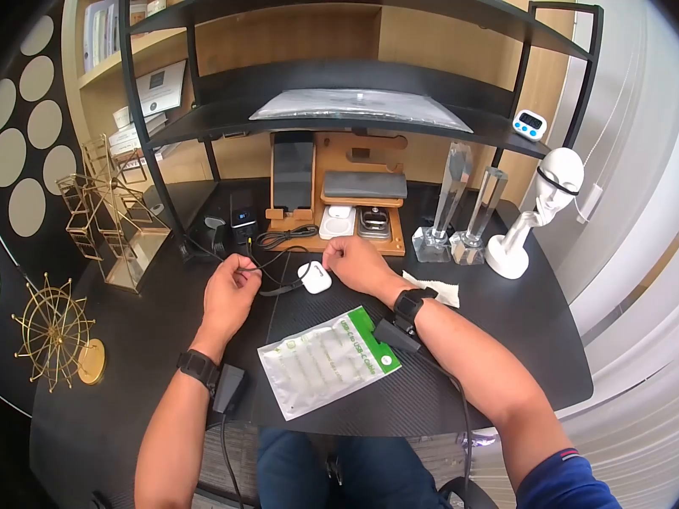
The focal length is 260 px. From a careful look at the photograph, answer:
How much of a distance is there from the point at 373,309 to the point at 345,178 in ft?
0.819

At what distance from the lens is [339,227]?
1.620 feet

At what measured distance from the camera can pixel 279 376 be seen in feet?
1.029

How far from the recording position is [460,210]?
54.1cm

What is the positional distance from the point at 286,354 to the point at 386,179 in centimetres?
35.7

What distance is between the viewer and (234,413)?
28.7 centimetres

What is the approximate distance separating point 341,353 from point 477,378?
0.190 meters

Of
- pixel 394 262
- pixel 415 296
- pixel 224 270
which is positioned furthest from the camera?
pixel 394 262

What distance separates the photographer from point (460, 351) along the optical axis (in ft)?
0.936

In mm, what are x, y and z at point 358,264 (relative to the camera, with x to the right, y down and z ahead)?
(28, 14, 375)

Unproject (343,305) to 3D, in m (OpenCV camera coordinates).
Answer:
(0.006, 0.081, 0.407)

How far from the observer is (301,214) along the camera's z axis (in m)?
0.480

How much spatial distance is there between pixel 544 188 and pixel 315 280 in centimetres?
41.9

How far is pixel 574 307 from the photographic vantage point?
1.235ft

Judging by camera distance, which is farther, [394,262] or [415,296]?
[394,262]

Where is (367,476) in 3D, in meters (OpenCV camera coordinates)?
(0.050, 0.445, 0.383)

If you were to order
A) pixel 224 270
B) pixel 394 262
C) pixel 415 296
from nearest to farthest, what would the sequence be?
1. pixel 415 296
2. pixel 224 270
3. pixel 394 262

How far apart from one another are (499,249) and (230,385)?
1.729ft

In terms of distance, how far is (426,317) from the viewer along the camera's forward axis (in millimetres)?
315

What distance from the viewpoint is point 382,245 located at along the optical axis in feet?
1.592

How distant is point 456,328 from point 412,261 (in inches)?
7.90

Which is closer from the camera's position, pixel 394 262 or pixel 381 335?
pixel 381 335
